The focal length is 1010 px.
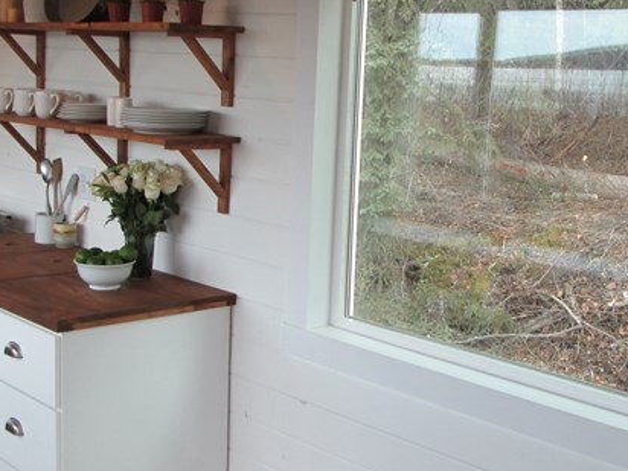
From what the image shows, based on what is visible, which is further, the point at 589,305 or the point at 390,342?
the point at 390,342

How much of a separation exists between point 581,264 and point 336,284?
844mm

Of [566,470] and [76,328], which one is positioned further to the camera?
[76,328]

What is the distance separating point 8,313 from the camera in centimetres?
315

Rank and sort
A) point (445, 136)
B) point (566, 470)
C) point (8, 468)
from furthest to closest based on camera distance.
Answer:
point (8, 468) > point (445, 136) > point (566, 470)

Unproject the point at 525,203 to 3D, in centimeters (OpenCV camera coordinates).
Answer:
(54, -8, 255)

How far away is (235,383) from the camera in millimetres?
3306

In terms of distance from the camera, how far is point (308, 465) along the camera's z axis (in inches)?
120

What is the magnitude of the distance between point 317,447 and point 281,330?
369 mm

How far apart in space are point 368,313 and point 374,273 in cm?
12

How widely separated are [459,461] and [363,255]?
706 mm

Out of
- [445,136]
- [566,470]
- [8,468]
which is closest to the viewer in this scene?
[566,470]

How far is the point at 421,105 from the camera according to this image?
110 inches

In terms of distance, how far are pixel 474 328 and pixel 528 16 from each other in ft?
2.73

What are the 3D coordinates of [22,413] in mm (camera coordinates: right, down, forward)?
(-885, 542, 3141)

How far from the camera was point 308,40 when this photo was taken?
115 inches

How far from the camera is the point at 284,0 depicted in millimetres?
3016

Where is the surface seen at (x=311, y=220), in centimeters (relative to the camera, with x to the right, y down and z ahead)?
(-1, -5, 296)

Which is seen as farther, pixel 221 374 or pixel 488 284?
pixel 221 374

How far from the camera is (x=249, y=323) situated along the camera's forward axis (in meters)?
3.23

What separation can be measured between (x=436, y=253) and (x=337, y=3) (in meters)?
0.78

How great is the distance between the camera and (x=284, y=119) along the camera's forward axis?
304cm

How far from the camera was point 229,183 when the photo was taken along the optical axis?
3.25m
